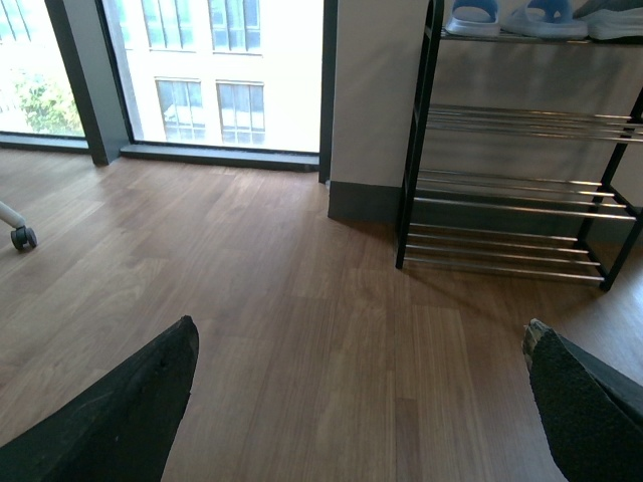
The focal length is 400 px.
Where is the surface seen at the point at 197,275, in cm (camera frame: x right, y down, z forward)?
(-28.8, 6.9, 93.0)

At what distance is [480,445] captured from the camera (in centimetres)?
59.2

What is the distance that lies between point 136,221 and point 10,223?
1.057 ft

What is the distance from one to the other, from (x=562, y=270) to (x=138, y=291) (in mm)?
988

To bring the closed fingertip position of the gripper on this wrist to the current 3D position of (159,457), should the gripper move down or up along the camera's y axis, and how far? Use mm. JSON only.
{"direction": "down", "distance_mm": 23}

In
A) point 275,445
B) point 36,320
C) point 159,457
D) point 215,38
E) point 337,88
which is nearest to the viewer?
point 159,457

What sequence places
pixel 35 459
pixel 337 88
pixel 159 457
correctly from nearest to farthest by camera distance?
pixel 35 459
pixel 159 457
pixel 337 88

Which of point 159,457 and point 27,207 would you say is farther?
point 27,207

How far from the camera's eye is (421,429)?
61.4cm

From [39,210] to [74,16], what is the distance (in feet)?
2.242

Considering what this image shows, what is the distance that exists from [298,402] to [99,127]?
4.562 feet

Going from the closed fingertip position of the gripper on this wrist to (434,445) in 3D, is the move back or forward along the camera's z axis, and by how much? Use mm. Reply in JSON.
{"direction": "forward", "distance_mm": 490}

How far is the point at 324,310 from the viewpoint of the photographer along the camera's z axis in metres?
0.831

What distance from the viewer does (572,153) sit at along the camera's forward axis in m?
1.058

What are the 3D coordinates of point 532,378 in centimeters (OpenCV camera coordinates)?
(4.9, 3.1, 9.2)

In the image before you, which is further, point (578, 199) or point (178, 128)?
point (178, 128)

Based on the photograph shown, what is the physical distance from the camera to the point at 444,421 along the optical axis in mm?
625

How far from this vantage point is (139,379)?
7.4 cm

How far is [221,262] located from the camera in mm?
975

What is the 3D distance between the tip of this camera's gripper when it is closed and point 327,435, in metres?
0.570

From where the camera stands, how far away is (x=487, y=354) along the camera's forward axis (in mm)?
735

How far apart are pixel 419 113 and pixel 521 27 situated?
0.241 m

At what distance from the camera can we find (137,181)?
1.422 m

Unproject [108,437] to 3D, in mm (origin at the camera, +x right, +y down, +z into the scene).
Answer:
(-35, 31, 64)

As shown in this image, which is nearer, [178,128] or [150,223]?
[150,223]

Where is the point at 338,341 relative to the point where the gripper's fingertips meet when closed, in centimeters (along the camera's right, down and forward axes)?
(2.3, 16.0, 65.7)

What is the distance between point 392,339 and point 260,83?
122.2cm
